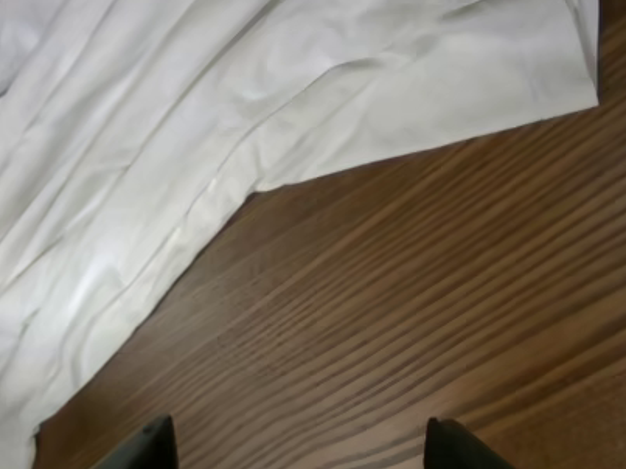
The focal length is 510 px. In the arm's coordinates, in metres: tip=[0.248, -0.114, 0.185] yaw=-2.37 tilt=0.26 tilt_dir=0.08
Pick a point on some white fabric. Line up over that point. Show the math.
White fabric: at (31, 188)
Spot straight below the gripper: (386, 229)
Offset right in the image ≈ -0.229 m
Offset up in the image ≈ 0.017 m
Image right, in the arm's axes = (cos(yaw), sin(yaw)) = (cos(-2.37), sin(-2.37)) = (-0.717, -0.697)
Image up, in the arm's axes = (-sin(yaw), cos(yaw)) = (0.697, -0.717)
Move = offset right × image right + offset up × image up = -0.229 × (-0.717, -0.697) + 0.017 × (0.697, -0.717) = (0.176, 0.147) m
Target = tip + move = (0.248, -0.114) + (0.176, 0.147) = (0.424, 0.033) m
Distance to move = √(0.176² + 0.147²) = 0.229 m
Lined up before the move (within 0.02 m)? 0.229 ≥ 0.02, so no
